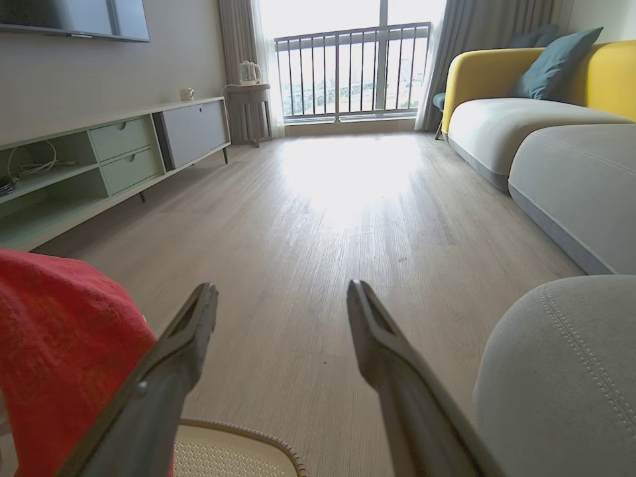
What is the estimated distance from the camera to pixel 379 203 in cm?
164.9

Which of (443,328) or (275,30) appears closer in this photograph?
(443,328)

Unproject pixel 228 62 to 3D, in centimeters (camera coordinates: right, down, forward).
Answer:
(-88.6, -174.5, 313.3)

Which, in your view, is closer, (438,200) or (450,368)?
(450,368)

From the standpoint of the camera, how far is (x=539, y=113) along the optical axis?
155.8cm

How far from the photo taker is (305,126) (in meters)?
3.49

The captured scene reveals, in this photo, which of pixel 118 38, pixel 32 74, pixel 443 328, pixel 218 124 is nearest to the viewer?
pixel 443 328

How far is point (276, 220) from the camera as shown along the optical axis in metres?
1.52

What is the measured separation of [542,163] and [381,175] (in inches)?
36.64

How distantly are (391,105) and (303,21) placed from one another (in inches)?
48.64

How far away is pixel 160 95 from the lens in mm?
2218

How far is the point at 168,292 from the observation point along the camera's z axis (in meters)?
1.03

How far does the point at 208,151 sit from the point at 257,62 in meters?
1.40

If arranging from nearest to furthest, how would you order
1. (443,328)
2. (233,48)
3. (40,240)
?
(443,328) → (40,240) → (233,48)

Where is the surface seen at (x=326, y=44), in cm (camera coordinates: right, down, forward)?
(8.8, -197.4, 332.0)

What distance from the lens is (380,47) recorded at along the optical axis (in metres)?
3.30

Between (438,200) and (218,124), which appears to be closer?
(438,200)

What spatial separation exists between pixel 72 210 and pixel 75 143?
0.28 meters

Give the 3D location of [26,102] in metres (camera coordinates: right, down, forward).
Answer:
(-1.303, -0.615, 1.292)

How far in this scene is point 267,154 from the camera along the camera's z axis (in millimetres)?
2795

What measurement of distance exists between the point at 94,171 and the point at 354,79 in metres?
2.88

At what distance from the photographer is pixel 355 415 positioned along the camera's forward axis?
2.130 feet

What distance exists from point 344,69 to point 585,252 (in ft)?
10.04
